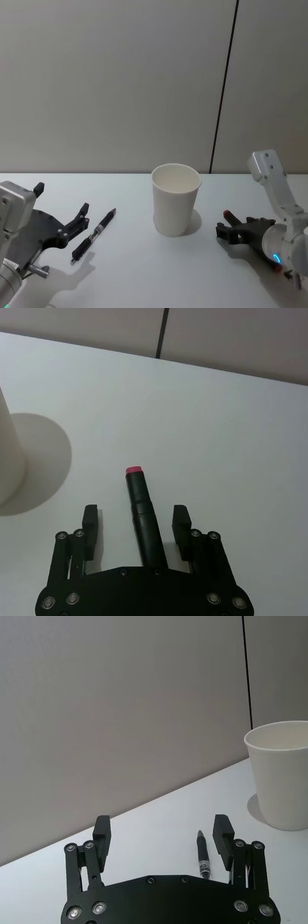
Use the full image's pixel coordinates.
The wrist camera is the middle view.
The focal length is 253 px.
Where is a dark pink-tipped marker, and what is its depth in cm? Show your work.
Position in the image: (139, 494)
Opposite edges: (132, 521), (155, 516)
Apparent span = sqrt((155 - 132)**2 + (521 - 516)**2) = 24 px
Real span ~ 1.6 cm
Distance = focal length * real span / apparent span = 253 * 1.6 / 24 = 16.9 cm
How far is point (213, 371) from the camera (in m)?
0.265
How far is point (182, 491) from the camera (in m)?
0.196
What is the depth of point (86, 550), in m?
0.147
